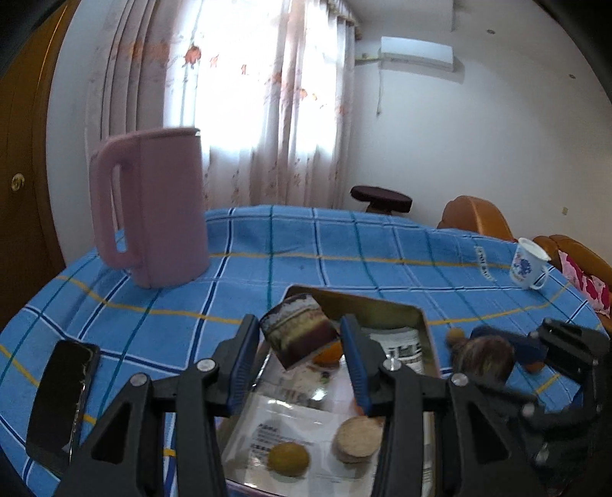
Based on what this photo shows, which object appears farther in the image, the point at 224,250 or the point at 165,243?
the point at 224,250

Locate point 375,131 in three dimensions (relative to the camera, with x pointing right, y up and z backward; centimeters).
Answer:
(83.7, 142.7, -218.8)

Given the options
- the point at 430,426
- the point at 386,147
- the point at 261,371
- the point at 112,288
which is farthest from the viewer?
the point at 386,147

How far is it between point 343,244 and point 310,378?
26.2 cm

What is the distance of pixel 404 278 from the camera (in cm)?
35.9

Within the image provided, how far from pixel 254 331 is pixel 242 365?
25 millimetres

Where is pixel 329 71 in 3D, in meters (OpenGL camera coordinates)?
(0.270, 1.690, -1.560)

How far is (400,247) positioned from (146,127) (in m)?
0.925

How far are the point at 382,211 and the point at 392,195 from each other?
19.3 centimetres

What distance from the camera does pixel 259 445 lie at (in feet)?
0.425

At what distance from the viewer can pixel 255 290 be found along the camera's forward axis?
30.4cm

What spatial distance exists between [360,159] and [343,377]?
8.548 feet

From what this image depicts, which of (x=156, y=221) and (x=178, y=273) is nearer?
(x=156, y=221)

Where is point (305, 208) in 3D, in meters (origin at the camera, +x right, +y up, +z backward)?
(0.011, 0.101, -0.442)

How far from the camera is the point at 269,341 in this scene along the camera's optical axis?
0.359 feet

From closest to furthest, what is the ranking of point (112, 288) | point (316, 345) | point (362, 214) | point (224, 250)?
point (316, 345)
point (112, 288)
point (224, 250)
point (362, 214)

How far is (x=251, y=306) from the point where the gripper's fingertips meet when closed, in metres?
0.157

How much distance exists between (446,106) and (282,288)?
105.05 inches

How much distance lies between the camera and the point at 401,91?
72.85 inches

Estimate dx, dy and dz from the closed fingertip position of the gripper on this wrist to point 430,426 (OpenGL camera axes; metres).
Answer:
(0.106, -0.098, -0.001)

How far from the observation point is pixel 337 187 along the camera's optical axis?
7.632 ft

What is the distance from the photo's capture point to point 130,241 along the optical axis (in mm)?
249

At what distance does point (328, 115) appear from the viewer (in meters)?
1.832

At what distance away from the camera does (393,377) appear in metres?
0.069

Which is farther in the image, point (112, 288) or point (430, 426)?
point (112, 288)

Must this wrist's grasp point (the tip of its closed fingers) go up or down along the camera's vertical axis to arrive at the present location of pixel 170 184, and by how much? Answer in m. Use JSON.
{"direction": "up", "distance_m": 0.131}

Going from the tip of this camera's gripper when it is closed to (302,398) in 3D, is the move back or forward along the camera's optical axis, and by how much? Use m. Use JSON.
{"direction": "forward", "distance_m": 0.041}
